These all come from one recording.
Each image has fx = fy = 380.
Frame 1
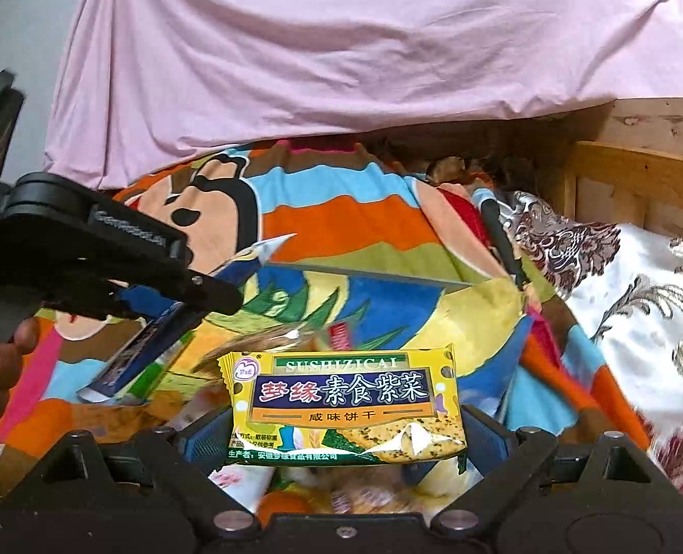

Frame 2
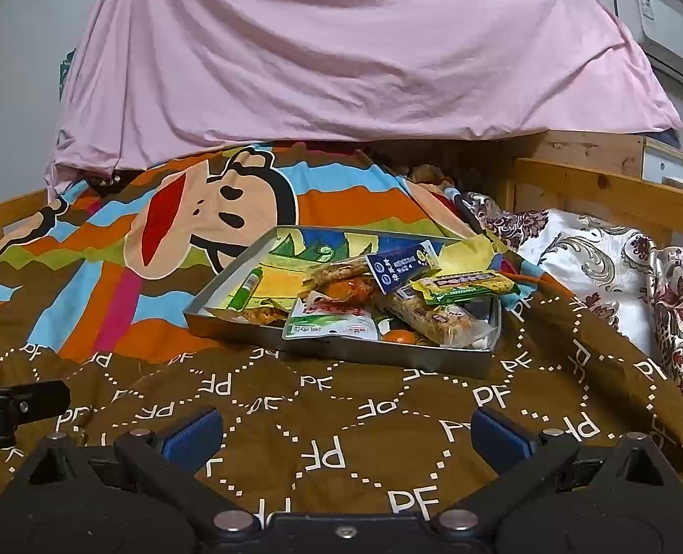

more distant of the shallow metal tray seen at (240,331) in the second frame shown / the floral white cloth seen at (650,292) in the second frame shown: shallow metal tray
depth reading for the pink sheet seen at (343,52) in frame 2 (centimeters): 70.5
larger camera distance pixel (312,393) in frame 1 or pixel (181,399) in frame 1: pixel (181,399) in frame 1
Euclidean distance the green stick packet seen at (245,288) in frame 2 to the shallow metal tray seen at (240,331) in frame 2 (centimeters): 10.6
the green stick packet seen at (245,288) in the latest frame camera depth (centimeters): 49.1
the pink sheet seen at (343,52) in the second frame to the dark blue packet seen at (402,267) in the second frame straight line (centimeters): 54.5
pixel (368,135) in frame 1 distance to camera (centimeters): 57.8
